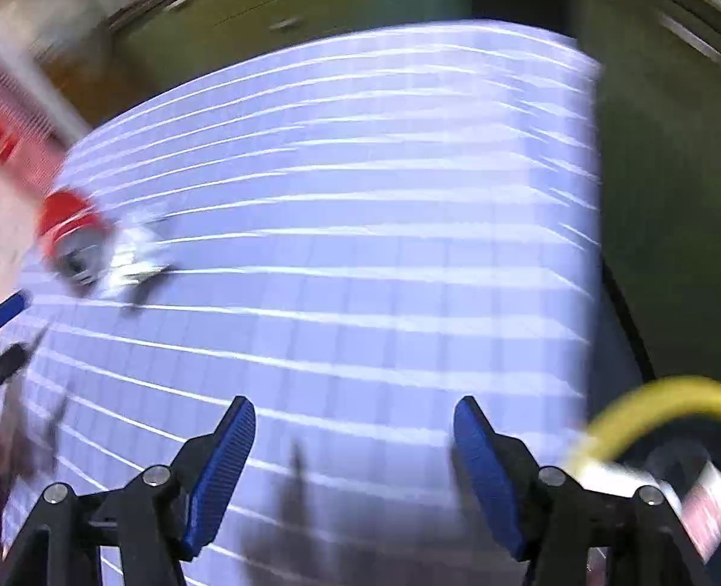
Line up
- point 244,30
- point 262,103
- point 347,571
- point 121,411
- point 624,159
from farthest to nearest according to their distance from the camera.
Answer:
point 244,30 → point 624,159 → point 262,103 → point 121,411 → point 347,571

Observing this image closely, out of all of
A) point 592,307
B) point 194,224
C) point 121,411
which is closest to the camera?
point 592,307

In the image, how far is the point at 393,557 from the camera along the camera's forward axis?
5.30 inches

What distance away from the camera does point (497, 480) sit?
0.076 m

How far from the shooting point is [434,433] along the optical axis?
0.156 meters

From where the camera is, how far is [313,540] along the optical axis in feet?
0.479

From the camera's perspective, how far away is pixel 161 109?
0.352 meters

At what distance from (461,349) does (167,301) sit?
19.5cm

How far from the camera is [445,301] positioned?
0.182 m

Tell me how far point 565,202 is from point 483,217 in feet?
0.203

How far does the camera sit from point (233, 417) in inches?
3.75

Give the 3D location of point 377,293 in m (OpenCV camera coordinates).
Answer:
(0.009, 0.000, 0.194)

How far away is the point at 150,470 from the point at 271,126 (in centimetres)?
28.3

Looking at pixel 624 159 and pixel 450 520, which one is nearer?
pixel 450 520

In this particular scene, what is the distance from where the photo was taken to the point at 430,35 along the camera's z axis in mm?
267

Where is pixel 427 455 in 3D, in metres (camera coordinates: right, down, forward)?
(0.030, 0.073, 0.153)

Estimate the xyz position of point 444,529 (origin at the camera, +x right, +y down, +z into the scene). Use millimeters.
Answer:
(38, 104, 136)

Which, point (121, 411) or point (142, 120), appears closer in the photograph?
point (121, 411)

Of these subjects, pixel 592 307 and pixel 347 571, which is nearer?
pixel 347 571

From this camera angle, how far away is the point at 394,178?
225mm

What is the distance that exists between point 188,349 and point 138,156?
0.275 metres

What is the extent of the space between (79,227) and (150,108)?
0.716 ft

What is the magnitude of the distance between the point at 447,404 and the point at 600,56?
769mm
